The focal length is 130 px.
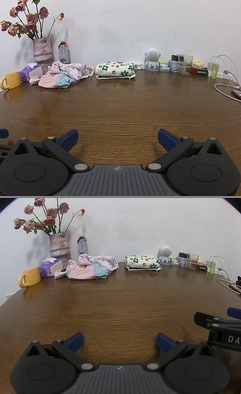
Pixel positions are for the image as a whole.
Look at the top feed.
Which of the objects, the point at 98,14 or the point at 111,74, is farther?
the point at 98,14

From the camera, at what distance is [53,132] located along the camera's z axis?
0.688 ft

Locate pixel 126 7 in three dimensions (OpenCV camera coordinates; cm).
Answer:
(3.8, -54.0, 61.1)

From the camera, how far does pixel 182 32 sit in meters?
0.645

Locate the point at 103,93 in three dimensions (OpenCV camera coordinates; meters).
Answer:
(-0.051, -0.014, 0.383)

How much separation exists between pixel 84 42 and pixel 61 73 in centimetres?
32.4

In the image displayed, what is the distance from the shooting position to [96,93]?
0.384m

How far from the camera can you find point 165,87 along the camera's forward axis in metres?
0.424

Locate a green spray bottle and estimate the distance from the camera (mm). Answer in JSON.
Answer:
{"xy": [215, 69], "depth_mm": 577}

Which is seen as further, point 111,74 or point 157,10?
point 157,10

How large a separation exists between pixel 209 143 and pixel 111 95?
31.4 centimetres

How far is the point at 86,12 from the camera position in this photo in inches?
24.82

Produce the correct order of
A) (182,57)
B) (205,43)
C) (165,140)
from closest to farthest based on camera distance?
(165,140) → (182,57) → (205,43)

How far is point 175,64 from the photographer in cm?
65.8

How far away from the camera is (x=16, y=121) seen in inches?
9.05

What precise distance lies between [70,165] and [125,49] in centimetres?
74.1

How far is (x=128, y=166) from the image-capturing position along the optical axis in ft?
0.188

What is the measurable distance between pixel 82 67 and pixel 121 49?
0.976ft
